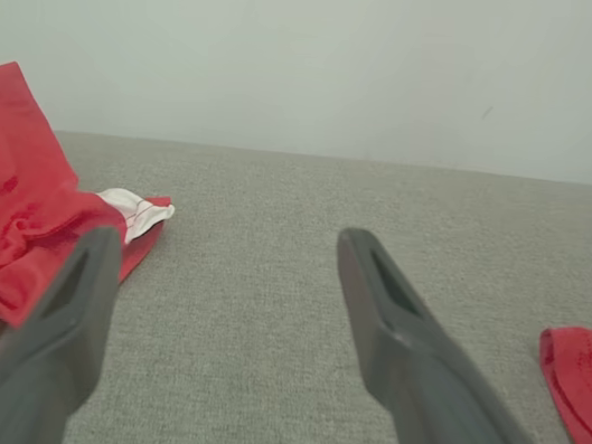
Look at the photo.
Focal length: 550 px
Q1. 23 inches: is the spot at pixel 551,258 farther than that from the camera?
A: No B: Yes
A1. A: No

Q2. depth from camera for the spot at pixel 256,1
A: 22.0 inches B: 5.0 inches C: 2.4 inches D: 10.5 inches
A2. A: 22.0 inches

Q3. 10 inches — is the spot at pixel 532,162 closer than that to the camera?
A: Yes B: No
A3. B: No

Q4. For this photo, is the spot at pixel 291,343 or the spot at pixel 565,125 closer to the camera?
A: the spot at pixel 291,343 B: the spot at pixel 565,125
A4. A: the spot at pixel 291,343

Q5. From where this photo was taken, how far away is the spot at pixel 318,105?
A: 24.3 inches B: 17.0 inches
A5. A: 24.3 inches

